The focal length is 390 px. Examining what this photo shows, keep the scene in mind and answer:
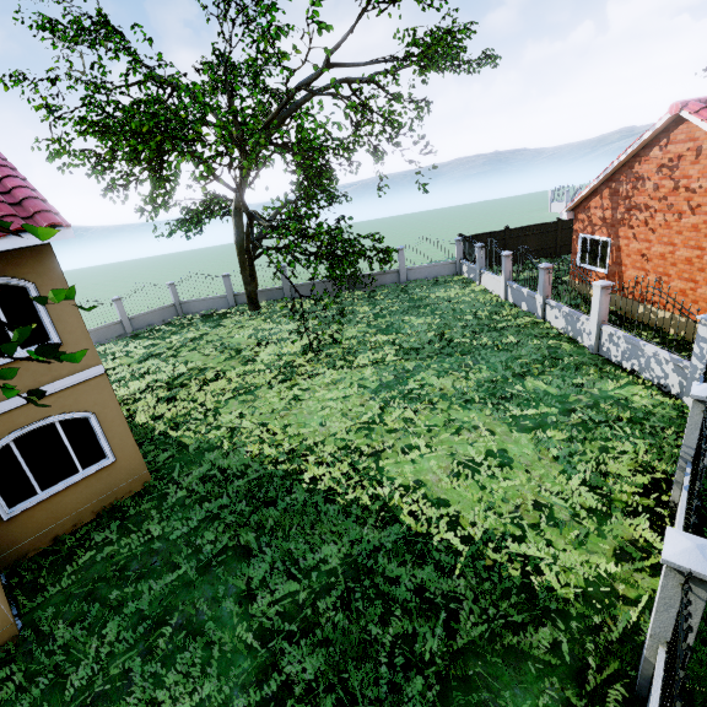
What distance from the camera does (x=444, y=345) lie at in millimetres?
15222

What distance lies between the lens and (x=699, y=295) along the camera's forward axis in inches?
488

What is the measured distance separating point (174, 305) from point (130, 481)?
743 inches

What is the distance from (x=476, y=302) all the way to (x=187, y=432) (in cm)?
1434

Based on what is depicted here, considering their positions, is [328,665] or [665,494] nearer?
[328,665]

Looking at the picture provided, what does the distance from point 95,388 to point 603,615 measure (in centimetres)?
1030

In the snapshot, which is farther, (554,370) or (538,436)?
(554,370)

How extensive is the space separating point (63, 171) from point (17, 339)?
20.2 meters

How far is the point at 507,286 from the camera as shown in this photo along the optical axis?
19.0m

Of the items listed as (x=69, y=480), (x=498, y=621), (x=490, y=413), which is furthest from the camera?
(x=490, y=413)

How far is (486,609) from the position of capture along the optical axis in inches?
246

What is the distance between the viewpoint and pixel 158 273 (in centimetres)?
5221

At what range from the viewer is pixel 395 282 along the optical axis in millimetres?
25607

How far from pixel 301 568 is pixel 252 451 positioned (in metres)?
4.24

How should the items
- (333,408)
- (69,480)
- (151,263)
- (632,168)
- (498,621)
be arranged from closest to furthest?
(498,621) → (69,480) → (333,408) → (632,168) → (151,263)

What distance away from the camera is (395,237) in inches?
1949

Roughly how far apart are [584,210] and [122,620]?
20210 millimetres

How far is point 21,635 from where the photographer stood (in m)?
6.49

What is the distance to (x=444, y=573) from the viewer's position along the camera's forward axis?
6878 mm

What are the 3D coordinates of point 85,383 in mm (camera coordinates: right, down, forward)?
(-5956, 672, 8533)

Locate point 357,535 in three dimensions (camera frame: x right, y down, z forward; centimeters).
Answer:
(7, 355, 761)

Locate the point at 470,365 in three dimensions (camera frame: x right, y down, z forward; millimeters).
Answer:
(4033, 413, 13699)

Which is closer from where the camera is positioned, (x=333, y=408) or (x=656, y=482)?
(x=656, y=482)
